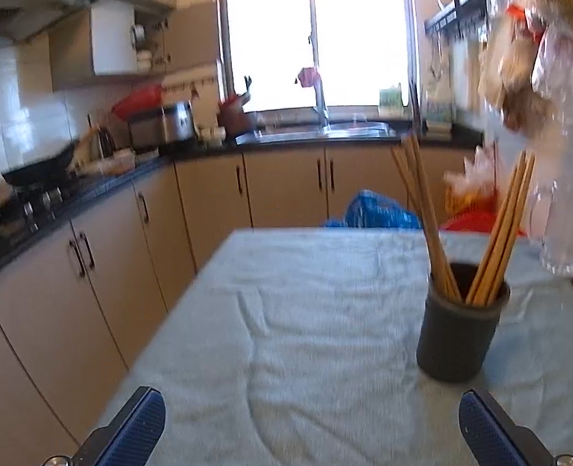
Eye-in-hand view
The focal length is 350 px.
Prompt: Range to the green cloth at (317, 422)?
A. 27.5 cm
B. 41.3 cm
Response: A

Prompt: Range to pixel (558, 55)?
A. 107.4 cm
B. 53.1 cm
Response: B

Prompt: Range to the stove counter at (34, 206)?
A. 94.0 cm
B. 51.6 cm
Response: A

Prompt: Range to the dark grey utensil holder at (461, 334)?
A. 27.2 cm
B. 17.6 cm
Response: A

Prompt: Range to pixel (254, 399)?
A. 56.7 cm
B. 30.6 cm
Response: B

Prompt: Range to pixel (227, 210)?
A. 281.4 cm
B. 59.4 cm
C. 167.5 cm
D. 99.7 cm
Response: C

